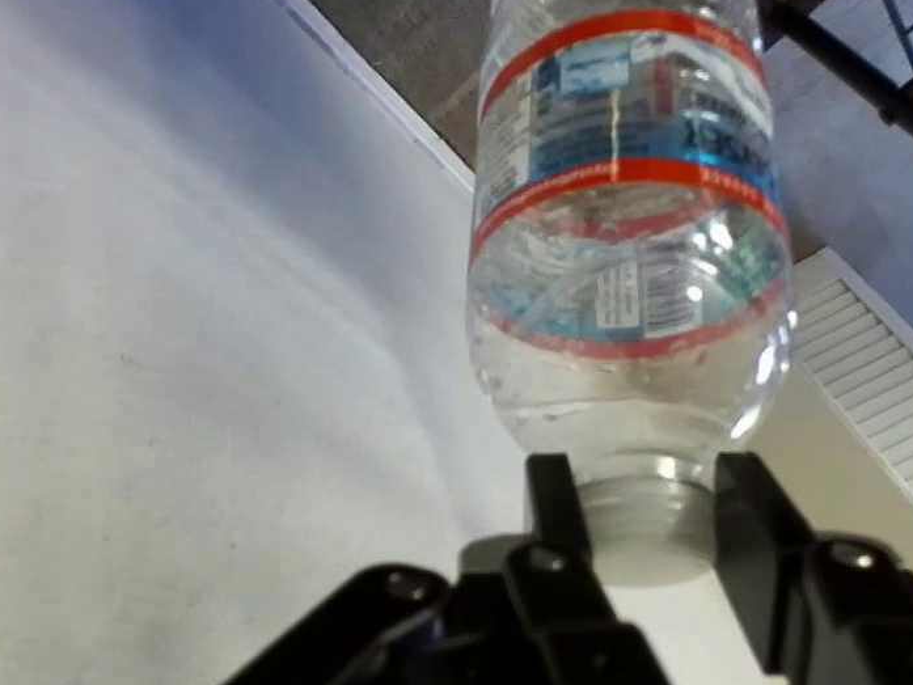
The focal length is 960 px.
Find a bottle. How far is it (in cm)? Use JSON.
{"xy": [629, 245], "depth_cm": 17.5}
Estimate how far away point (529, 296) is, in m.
0.18
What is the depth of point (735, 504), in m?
0.15
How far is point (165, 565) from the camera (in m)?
0.30
